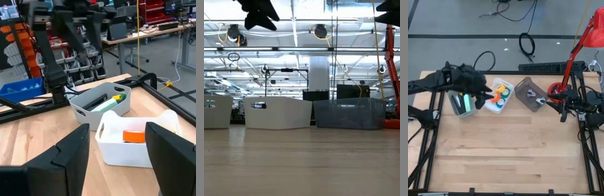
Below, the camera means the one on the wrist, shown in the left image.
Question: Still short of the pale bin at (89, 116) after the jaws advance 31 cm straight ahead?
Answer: yes

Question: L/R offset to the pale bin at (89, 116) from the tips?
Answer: 4.6 cm to the left or so.

